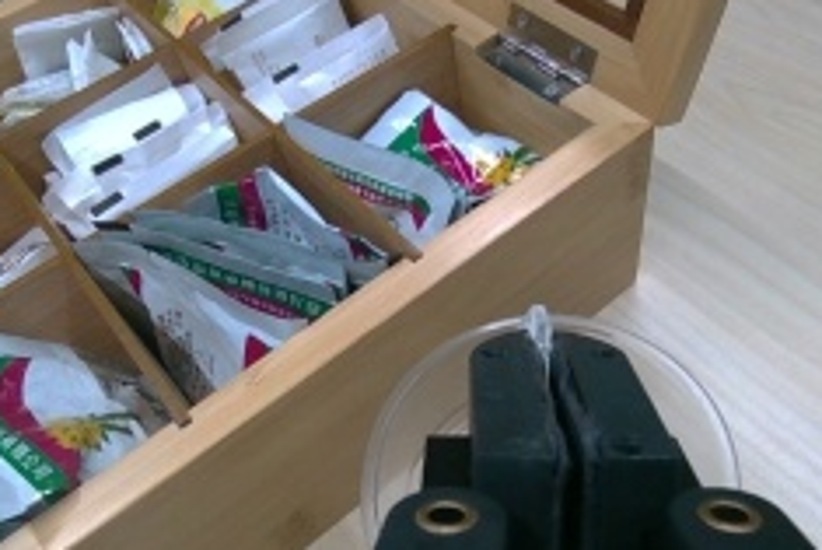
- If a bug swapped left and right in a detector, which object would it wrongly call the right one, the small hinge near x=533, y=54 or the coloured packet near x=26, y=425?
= the coloured packet
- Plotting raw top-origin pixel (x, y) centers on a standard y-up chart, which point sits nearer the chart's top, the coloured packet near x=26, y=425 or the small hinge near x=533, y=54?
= the coloured packet
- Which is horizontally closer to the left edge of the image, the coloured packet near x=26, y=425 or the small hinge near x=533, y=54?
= the coloured packet
